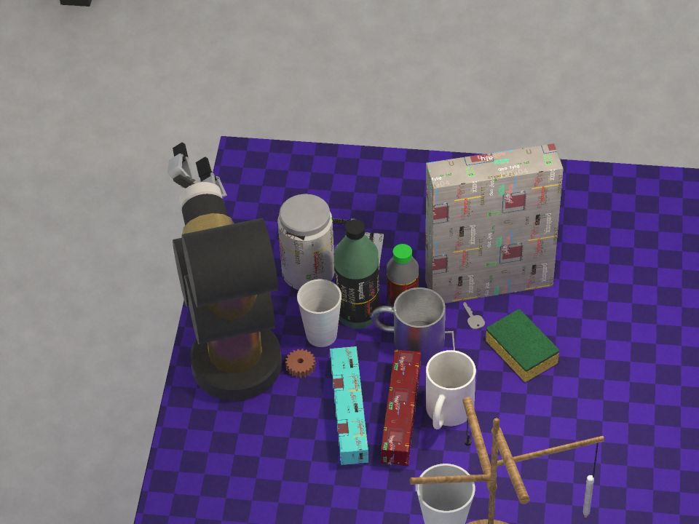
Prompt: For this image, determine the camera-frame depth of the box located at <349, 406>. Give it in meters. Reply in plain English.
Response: Its depth is about 2.91 m.

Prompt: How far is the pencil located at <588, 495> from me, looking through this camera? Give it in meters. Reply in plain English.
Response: Its depth is about 2.67 m.

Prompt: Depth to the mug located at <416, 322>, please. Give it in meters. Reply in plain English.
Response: The depth is 3.05 m.

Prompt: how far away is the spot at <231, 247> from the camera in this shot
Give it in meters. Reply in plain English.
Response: About 2.67 m from the camera.

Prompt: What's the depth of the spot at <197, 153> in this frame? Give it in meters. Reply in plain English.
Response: The depth is 4.39 m.

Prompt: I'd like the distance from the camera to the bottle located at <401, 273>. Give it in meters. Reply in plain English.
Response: Estimated at 2.99 m.

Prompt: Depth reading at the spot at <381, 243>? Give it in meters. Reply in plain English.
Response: That's 3.16 m.

